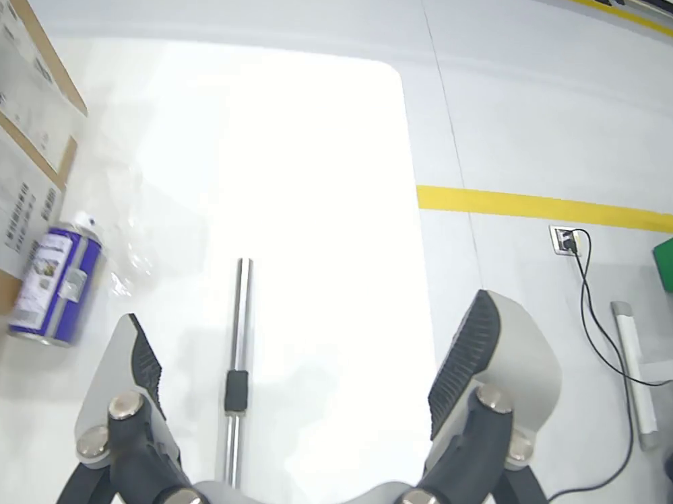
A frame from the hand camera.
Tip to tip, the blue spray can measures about four inches.
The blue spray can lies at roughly ten inches from the camera.
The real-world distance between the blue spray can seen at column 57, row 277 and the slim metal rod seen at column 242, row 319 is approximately six inches.
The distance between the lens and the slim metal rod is eleven inches.
